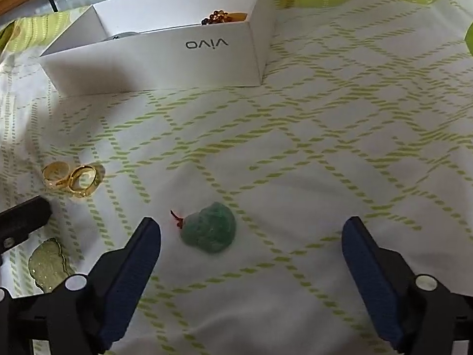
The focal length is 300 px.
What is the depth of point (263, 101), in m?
0.177
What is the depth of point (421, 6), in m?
0.220
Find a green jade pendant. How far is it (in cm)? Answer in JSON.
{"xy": [209, 230], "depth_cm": 13.2}
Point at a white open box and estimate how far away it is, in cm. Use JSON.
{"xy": [175, 56], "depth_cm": 18.0}
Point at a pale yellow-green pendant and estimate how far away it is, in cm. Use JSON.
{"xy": [50, 262], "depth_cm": 12.9}
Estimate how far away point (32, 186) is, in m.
0.168
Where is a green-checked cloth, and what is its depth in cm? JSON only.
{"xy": [302, 144], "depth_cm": 15.2}
